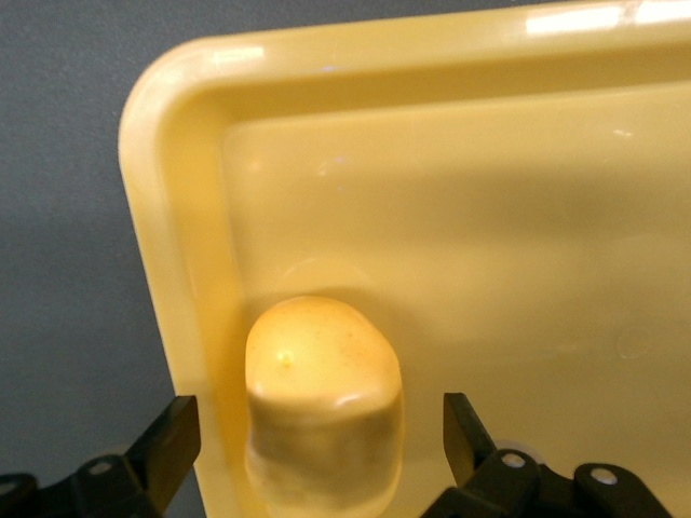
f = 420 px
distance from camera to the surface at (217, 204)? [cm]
Approximately 16.6 cm
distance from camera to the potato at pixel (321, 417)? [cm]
Approximately 14.4 cm
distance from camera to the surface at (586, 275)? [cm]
Approximately 18.0 cm
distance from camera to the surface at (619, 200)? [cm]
Approximately 17.1 cm
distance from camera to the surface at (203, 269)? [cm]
Approximately 16.0 cm
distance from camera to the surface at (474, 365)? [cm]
Approximately 19.2 cm
